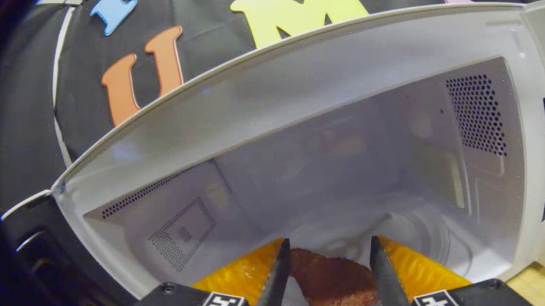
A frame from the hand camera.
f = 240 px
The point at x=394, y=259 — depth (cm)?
9.5 centimeters
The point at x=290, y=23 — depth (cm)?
49.7 centimeters
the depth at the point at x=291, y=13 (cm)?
49.2 centimeters
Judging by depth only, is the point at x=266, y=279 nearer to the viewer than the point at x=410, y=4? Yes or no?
yes
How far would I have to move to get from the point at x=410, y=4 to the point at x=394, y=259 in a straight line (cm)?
68.3 centimeters
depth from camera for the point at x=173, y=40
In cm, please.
53.4 centimeters
